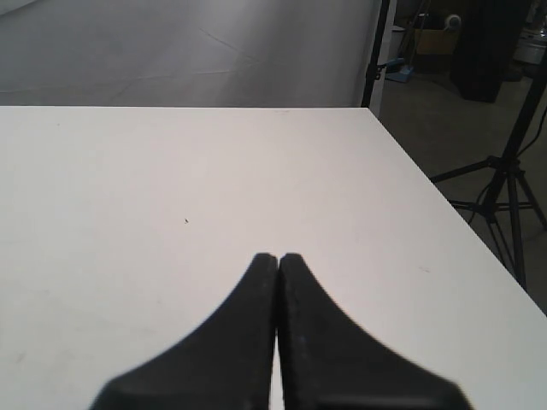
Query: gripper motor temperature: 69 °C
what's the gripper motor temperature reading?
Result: 69 °c
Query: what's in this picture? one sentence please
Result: a mostly bare white tabletop with dark gripper fingers at the bottom edge, a grey sheet behind it and a black tripod stand off to the right.
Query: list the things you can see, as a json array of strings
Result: ["white tabletop", "black gripper fingers", "grey backdrop sheet", "black tripod stand", "black upright pole", "dark floor"]
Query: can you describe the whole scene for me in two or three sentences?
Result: a white table with nothing on it but a few small specks fills most of the view, with dark gripper fingers reaching in from the bottom. a slightly wrinkled grey sheet hangs behind the table. to the right there's a dark floor with a black tripod stand and some dim clutter further back.
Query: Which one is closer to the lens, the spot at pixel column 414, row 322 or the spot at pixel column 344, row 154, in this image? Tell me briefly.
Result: Pretty sure it's the spot at pixel column 414, row 322.
